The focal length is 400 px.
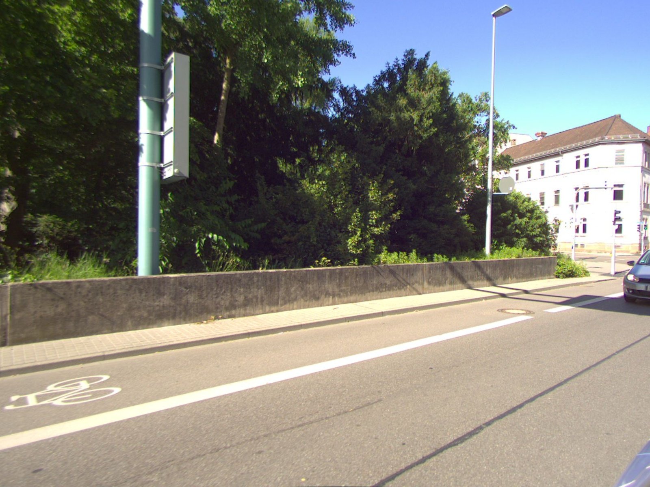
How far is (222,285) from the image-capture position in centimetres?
712

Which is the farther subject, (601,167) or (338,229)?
(601,167)

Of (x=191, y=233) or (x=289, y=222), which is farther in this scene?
(x=289, y=222)

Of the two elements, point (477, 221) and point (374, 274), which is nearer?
point (374, 274)

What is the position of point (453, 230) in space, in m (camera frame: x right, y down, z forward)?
(4.27, -0.42, 13.26)

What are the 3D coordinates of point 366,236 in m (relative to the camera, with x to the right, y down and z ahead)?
(1.09, -0.17, 10.50)

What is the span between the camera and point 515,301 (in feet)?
32.9

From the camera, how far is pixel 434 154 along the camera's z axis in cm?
1315

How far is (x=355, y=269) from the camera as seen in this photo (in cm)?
905

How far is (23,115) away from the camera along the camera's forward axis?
23.8ft

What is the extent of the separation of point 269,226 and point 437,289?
482 centimetres

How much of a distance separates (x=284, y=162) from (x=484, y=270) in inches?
291

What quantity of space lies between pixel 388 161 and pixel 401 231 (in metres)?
2.15

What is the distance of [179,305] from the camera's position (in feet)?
21.9

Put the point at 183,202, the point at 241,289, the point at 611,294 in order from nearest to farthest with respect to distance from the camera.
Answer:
the point at 241,289, the point at 183,202, the point at 611,294

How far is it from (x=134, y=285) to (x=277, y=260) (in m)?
3.11

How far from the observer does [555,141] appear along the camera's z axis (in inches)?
2124

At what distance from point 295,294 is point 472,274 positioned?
6.33 m

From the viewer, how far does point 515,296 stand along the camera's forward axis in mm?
11058

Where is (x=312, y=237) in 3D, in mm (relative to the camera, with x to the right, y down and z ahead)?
(-290, -142, 9473)

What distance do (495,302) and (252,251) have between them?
619cm

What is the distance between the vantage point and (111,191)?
1009cm

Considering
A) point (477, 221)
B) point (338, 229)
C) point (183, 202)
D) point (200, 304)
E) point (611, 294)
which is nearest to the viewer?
point (200, 304)
